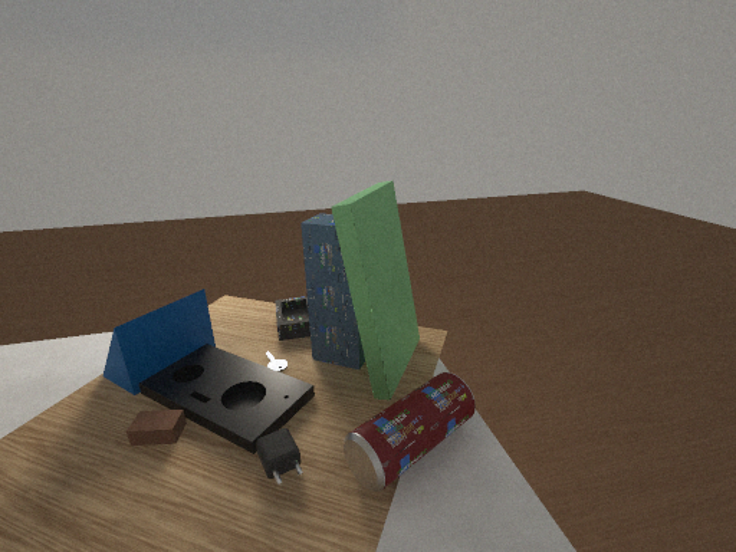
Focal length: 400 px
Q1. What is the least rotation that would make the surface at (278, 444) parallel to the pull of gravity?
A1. 90°

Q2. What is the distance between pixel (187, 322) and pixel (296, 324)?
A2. 5.6 inches

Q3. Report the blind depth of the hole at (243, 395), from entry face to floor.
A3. 0.5 inches

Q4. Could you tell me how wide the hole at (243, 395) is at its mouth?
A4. 1.9 inches

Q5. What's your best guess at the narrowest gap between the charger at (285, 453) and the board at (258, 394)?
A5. 0.2 inches

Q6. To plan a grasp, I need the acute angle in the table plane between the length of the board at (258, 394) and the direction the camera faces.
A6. 60°

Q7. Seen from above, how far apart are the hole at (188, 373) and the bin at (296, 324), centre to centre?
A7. 6.9 inches

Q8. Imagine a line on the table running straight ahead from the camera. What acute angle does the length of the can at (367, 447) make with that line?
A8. 49°

